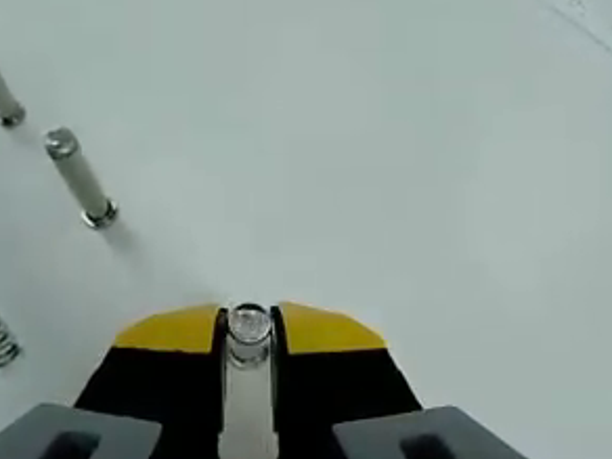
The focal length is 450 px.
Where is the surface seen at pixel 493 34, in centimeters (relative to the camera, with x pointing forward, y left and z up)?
(26.9, -13.6, 12.5)

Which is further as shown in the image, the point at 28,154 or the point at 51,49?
the point at 51,49

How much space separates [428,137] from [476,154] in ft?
0.094

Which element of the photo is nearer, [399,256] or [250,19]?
[399,256]

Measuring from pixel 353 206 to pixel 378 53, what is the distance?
0.103 meters

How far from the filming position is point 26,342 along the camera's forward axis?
0.153m

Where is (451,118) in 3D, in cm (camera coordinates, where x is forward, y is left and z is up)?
(23.1, -8.2, 5.7)

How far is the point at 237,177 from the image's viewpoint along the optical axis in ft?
0.653

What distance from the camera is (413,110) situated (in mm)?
230

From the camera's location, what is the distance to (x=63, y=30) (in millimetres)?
222

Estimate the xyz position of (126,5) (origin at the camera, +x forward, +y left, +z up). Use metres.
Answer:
(0.237, 0.112, 0.139)

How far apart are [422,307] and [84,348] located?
13.8 centimetres

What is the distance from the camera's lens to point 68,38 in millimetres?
219

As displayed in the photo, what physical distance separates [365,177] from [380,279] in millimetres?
50

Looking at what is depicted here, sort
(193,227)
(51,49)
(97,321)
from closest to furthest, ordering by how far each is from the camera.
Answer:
(97,321) < (193,227) < (51,49)

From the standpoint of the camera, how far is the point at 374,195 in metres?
0.205

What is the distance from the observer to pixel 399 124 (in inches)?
8.83

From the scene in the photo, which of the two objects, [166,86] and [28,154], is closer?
[28,154]

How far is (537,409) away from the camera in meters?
0.171

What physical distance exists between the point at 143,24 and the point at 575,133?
0.918 feet

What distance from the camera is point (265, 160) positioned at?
0.205m

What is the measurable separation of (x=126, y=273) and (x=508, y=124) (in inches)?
8.44

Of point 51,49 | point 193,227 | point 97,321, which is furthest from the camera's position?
point 51,49
